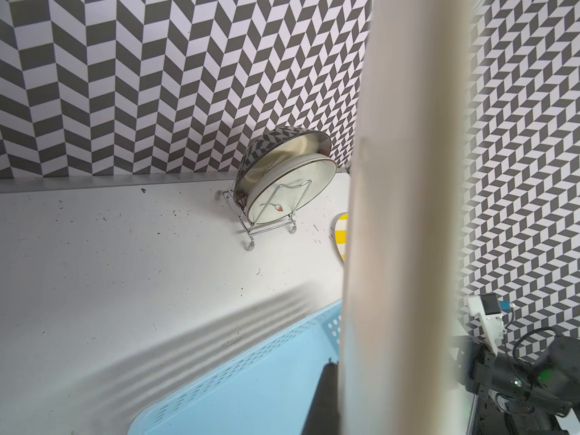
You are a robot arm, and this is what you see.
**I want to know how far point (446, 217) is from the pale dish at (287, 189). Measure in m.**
They're about 0.366 metres apart.

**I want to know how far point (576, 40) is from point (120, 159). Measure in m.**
They're about 0.906 metres apart.

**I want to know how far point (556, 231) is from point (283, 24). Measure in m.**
They're about 0.725 metres apart.

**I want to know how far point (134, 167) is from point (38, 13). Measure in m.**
They're about 0.199 metres apart.

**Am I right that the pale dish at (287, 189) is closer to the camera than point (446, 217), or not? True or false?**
False.

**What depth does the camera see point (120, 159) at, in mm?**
About 432 millimetres.

